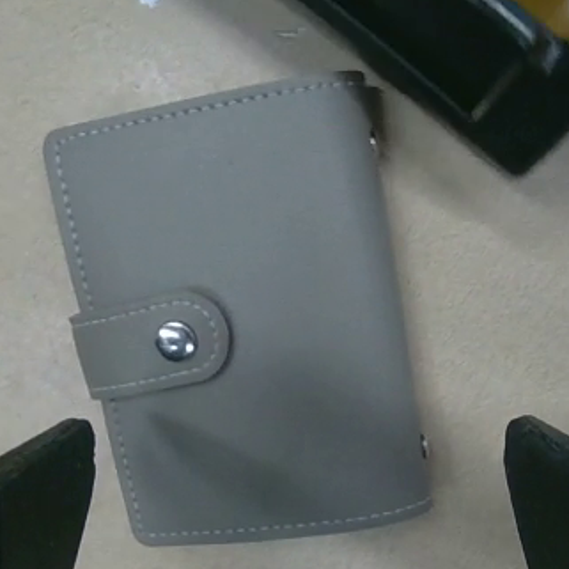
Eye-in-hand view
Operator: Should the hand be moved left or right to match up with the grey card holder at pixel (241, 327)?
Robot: For alignment with the grey card holder at pixel (241, 327), the direction of travel is left.
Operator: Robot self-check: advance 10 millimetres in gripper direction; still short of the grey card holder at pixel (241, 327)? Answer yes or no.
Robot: Yes.
